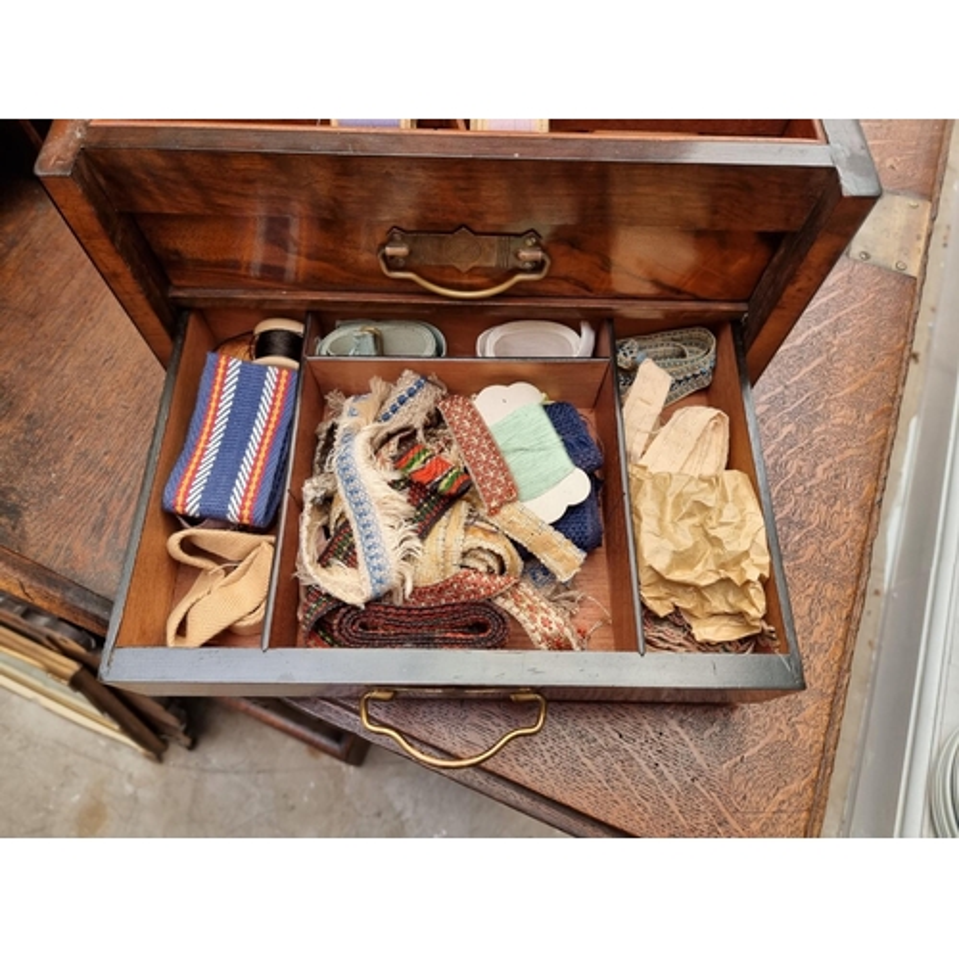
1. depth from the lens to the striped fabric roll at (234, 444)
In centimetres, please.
46.9 cm
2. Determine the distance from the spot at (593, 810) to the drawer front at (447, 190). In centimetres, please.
26.0 cm
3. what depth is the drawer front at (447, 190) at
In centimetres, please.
41.5 cm
